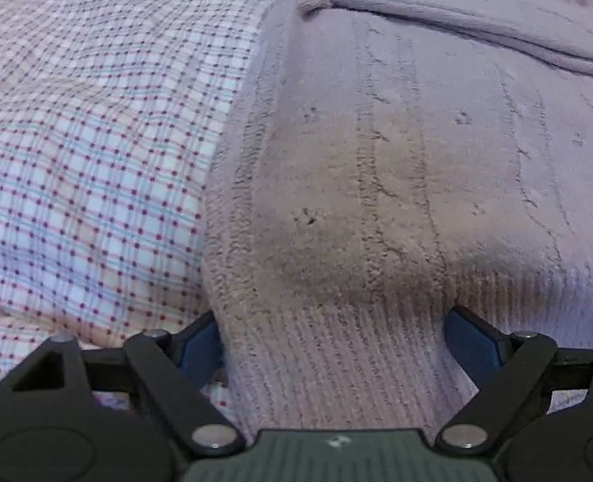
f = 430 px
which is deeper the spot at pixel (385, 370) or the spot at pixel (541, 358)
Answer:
The more distant is the spot at pixel (385, 370).
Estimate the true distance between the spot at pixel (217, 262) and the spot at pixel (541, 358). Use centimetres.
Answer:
~9.7 cm
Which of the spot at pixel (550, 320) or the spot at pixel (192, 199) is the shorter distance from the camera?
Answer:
The spot at pixel (550, 320), by the look of it.
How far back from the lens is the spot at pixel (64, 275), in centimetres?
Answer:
Roughly 14.3 cm.
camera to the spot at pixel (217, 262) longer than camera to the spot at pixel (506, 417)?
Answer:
yes
